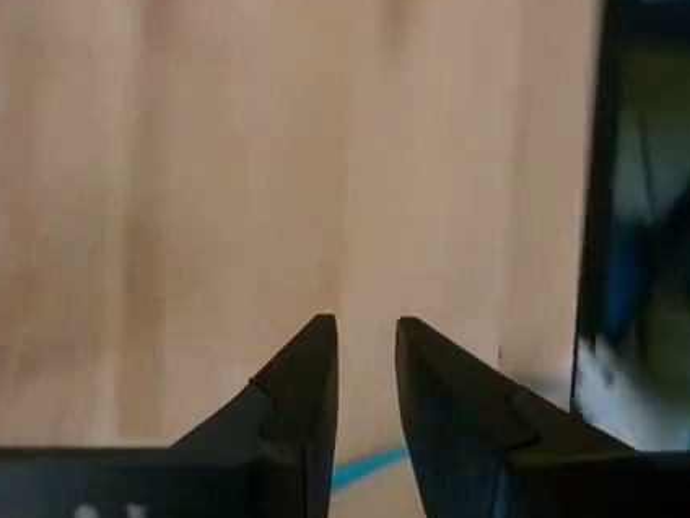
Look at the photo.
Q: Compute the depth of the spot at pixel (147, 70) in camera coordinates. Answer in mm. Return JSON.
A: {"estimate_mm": 194}
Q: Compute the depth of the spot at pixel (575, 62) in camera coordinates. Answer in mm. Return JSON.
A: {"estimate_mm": 293}
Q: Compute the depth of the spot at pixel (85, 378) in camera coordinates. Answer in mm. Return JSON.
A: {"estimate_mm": 193}
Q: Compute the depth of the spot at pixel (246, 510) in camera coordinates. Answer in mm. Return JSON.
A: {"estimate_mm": 35}
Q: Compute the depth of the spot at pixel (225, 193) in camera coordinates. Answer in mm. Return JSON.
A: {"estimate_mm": 211}
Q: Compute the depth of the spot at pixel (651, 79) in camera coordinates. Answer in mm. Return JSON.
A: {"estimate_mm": 318}
